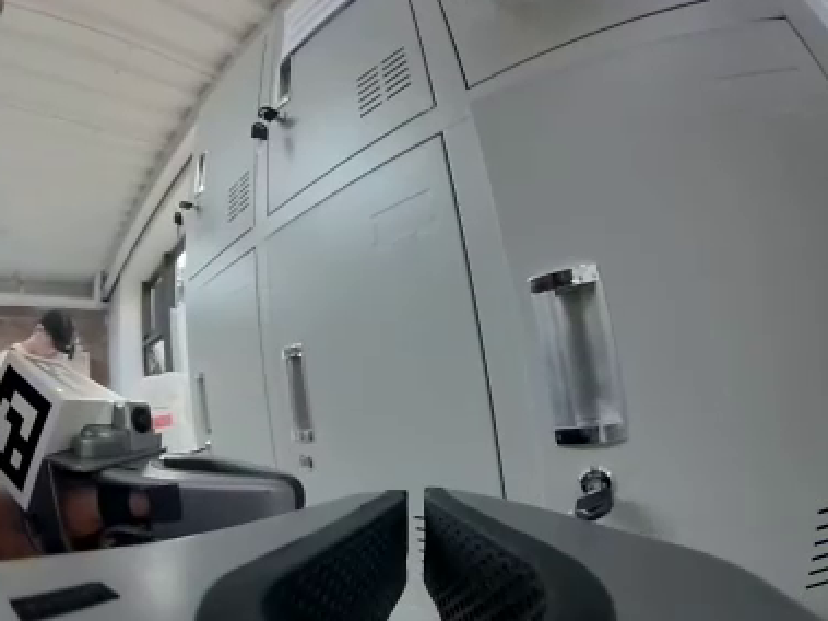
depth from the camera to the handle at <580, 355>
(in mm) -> 186 mm
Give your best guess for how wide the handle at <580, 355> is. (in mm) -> 43 mm
